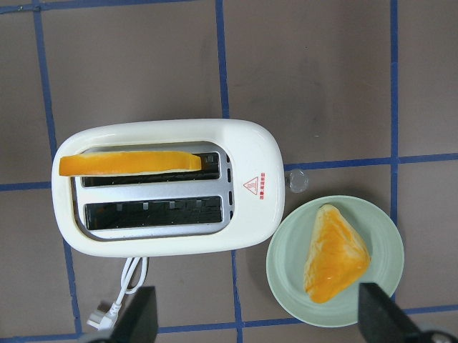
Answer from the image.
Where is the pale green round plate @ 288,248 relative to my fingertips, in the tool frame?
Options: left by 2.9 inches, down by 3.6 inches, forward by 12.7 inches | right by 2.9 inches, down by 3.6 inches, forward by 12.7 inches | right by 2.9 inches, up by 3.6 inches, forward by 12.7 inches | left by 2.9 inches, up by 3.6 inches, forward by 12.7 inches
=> right by 2.9 inches, down by 3.6 inches, forward by 12.7 inches
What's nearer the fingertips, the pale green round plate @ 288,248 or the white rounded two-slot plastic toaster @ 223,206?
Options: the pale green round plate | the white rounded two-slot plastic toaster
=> the white rounded two-slot plastic toaster
